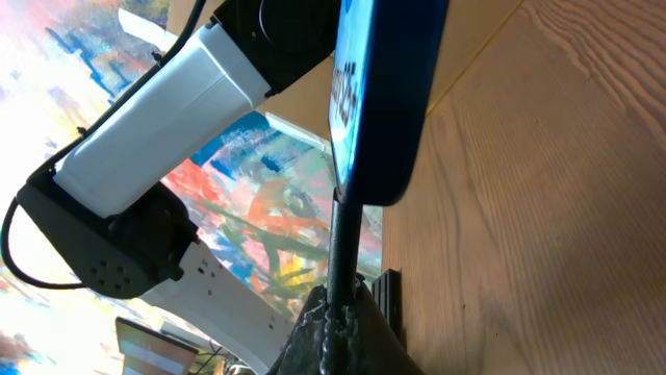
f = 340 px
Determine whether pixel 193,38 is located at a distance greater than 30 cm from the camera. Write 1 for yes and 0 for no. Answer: 0
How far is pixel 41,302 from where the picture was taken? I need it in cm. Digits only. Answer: 183.1
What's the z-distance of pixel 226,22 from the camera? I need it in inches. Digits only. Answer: 7.6
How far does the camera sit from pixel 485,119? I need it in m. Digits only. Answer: 0.549
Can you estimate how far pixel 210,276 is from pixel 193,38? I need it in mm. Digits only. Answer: 229
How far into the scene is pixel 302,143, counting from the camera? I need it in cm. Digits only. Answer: 90.5
